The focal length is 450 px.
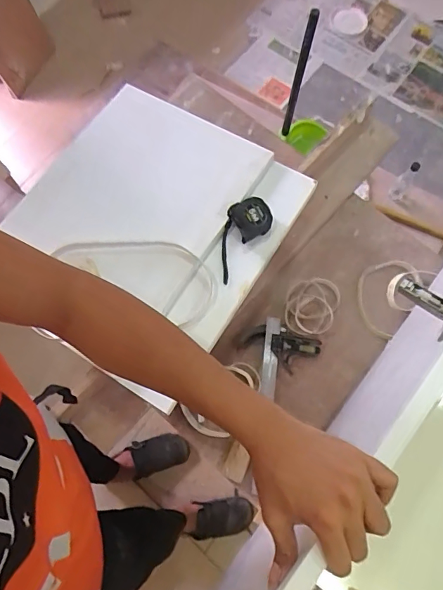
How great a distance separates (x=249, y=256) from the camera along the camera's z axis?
0.794m

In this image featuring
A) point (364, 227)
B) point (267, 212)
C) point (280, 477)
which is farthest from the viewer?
point (364, 227)

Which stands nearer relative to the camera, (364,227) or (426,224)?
(364,227)

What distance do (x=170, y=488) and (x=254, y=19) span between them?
2.153 metres

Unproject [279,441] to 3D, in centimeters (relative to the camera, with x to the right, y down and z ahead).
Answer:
(5.5, 13.9, 42.5)

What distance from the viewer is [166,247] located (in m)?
0.770

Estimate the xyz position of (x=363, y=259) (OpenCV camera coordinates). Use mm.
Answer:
(285, -71, 901)

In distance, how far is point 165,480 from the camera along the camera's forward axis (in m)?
1.458

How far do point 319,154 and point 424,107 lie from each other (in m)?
1.419

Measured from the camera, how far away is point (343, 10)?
2042 mm

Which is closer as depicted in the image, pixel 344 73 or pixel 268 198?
pixel 268 198

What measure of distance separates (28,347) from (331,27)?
6.887 feet

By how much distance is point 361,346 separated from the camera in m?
0.850

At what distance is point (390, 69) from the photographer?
1988mm

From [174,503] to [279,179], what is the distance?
1.091m

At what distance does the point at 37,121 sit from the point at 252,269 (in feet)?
5.299

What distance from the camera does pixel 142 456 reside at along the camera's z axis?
4.843ft

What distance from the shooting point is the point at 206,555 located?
4.588 ft

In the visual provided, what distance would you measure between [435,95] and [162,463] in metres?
1.882

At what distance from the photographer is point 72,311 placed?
443 millimetres

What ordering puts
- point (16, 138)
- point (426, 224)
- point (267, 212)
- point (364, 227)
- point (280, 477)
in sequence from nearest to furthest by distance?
1. point (280, 477)
2. point (267, 212)
3. point (364, 227)
4. point (426, 224)
5. point (16, 138)

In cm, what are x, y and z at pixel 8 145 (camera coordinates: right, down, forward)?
(-90.6, -63.4, 190.7)

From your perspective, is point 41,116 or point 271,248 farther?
point 41,116
